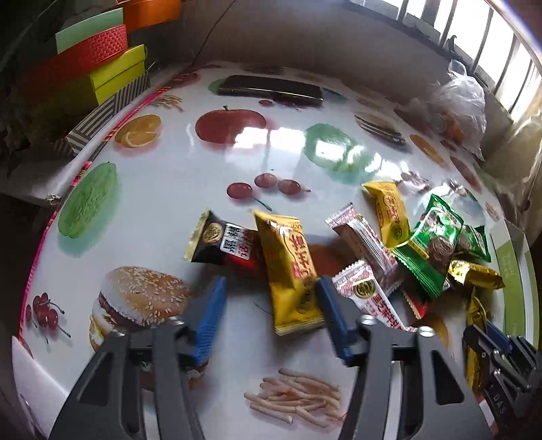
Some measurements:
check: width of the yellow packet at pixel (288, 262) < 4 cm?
Yes
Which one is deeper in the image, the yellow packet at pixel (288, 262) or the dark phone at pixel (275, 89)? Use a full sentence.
Given the dark phone at pixel (275, 89) and the yellow packet at pixel (288, 262), the farther one from the lens is the dark phone.
